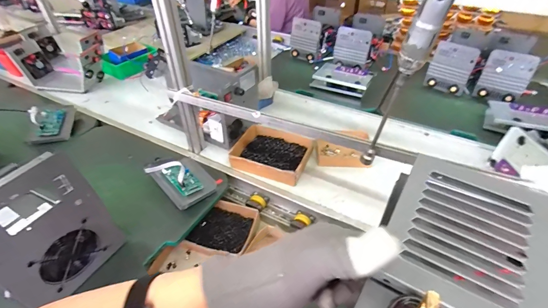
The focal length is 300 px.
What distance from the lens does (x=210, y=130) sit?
1.008 m

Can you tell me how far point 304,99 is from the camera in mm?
1320

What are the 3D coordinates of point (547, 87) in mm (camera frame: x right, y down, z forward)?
(1196, -291, 1314)

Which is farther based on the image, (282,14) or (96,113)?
(282,14)

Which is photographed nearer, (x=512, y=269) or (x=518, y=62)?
(x=512, y=269)

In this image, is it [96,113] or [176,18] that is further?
[96,113]

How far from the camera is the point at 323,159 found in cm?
98.0

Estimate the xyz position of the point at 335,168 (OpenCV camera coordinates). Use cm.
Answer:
(19.9, 4.7, 97.4)

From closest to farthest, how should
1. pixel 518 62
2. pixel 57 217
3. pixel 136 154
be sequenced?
pixel 57 217, pixel 136 154, pixel 518 62

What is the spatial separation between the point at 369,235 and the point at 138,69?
1504 mm

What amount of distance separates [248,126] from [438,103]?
0.862 metres

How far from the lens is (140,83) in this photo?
130.9 centimetres

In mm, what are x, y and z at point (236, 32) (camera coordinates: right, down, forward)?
(-242, -785, 1945)

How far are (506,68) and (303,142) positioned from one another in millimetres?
847

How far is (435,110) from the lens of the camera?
4.351 feet

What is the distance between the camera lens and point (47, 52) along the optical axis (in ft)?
4.814

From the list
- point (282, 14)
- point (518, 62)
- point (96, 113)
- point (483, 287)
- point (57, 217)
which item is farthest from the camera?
point (282, 14)

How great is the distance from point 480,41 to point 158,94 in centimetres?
144.7

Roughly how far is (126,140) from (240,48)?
3.686 ft

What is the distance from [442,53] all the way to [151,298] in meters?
1.358

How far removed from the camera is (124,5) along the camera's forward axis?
217.1 cm

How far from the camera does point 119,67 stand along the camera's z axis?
1.394 m

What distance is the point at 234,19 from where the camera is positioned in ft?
7.487
